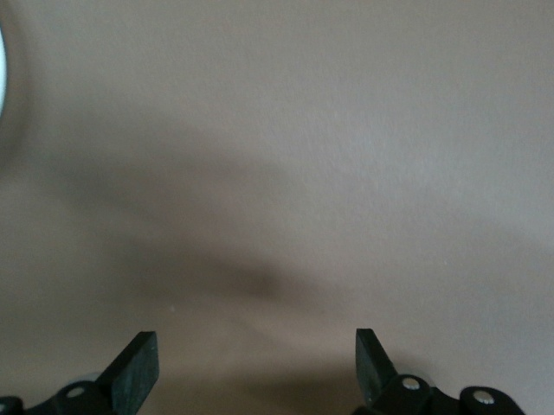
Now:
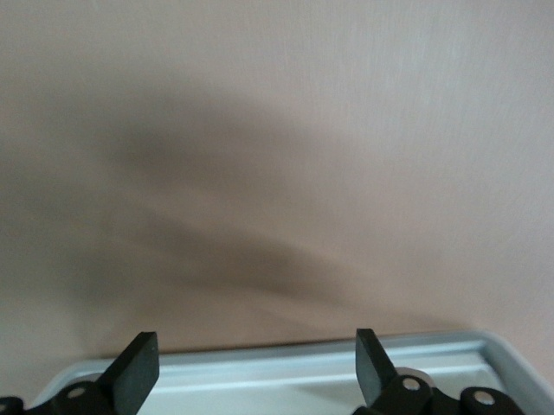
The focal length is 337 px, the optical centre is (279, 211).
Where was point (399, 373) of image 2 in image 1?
on the gripper
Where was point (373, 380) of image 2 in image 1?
on the gripper
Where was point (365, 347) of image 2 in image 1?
on the gripper
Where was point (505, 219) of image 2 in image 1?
out of view
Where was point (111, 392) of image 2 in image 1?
on the gripper
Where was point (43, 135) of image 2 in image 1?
hidden
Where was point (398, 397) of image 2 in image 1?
on the gripper
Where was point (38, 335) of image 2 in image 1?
out of view
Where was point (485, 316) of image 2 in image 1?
out of view
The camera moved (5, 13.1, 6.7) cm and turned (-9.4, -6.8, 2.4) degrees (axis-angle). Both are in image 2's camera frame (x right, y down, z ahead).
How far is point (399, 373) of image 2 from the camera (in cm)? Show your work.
Same point in image 1: it moves with the camera, so can't triangulate
Estimated depth ≈ 11.4 cm
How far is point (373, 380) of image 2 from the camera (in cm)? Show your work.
Same point in image 1: it moves with the camera, so can't triangulate
Estimated depth ≈ 12.0 cm
